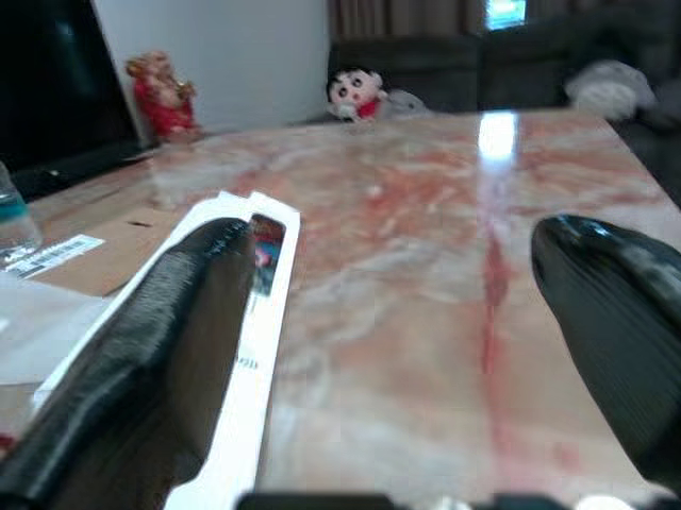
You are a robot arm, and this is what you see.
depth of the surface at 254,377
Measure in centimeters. ~23.2 cm.
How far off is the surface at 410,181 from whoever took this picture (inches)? ~20.7 in.
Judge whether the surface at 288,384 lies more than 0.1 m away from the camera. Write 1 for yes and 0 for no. 1
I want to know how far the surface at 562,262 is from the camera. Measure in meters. ~0.088 m.
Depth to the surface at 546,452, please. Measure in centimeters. ~18.0 cm.
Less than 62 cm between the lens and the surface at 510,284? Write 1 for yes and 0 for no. 1
